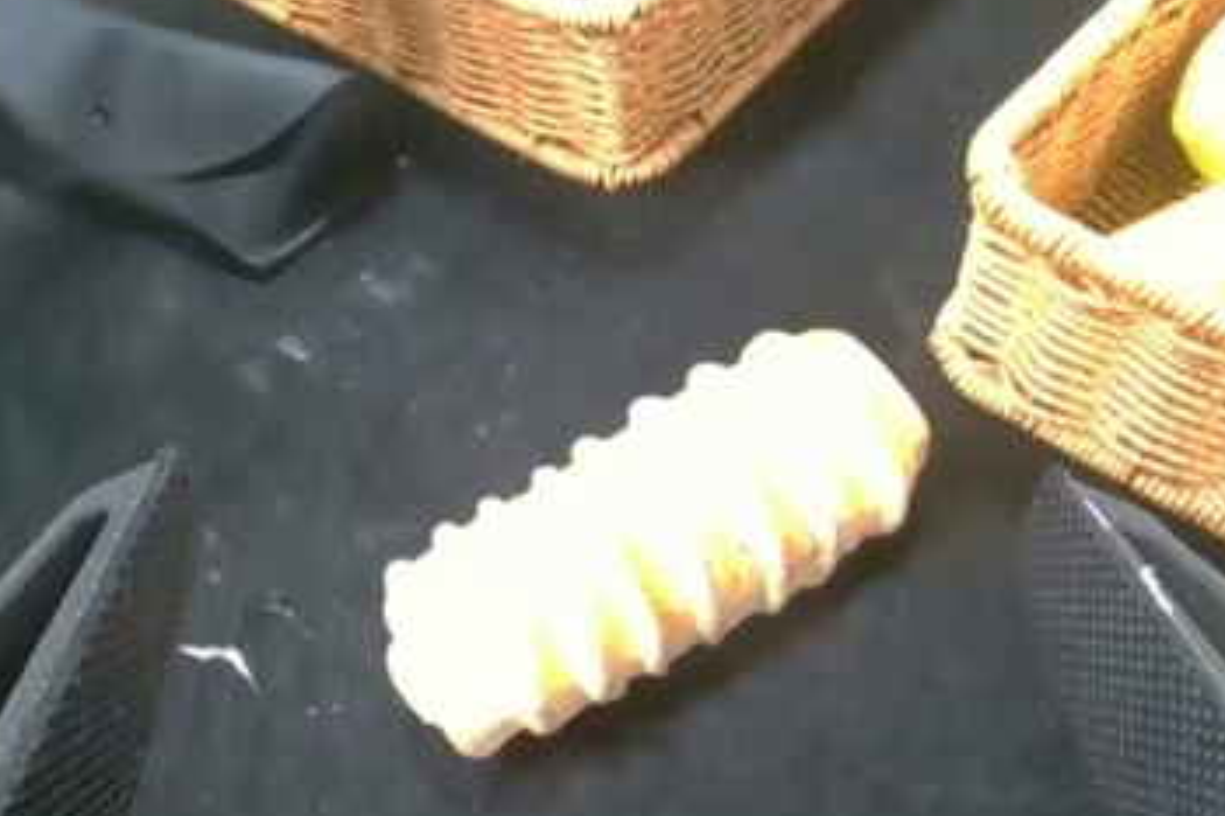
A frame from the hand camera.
(1) Okay, and how long is the ridged orange-and-cream bread roll at (705, 513), in inches? A rough figure will do.
Solution: 6 in
(2) What distance is the ridged orange-and-cream bread roll at (705, 513) from the camera at, in inches? A rough figure will do.
Solution: 11 in
